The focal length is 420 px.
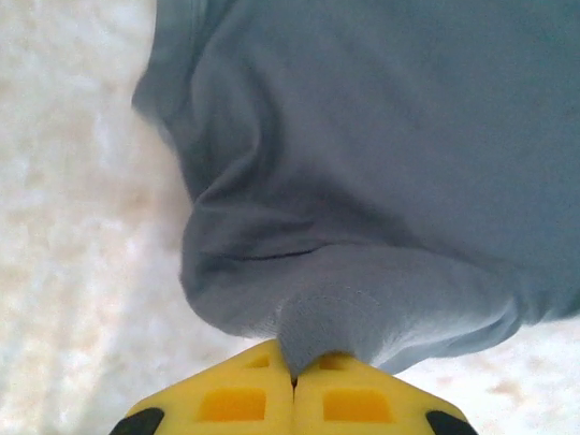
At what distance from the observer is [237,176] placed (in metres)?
0.276

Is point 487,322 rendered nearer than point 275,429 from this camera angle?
No

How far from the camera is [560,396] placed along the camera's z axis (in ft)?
0.934

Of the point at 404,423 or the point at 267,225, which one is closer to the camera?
the point at 404,423

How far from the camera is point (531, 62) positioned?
312 millimetres

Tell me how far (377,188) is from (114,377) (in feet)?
0.687

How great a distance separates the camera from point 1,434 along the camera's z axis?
260mm

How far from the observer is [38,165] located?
0.918ft

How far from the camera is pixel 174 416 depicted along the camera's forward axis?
6.3 centimetres

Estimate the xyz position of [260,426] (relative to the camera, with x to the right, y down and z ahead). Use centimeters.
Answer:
(-0.4, 3.1, 6.2)

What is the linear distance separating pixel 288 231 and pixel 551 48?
245 mm

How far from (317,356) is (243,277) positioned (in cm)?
18.4

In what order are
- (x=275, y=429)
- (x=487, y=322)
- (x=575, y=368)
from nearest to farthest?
(x=275, y=429) → (x=487, y=322) → (x=575, y=368)

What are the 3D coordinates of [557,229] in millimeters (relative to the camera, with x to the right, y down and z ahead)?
(185, 8, 288)

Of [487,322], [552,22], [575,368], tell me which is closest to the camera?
[487,322]

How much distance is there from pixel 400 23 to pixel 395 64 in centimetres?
3.4

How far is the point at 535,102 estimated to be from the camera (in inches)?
12.07

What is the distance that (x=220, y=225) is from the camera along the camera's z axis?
0.884ft

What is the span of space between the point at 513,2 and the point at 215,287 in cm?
30.6

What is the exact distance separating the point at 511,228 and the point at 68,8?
0.345m

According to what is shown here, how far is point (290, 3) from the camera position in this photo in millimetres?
305

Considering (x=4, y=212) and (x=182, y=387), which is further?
(x=4, y=212)

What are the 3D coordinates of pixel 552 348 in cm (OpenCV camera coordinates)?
(18.1, 9.0, 28.8)
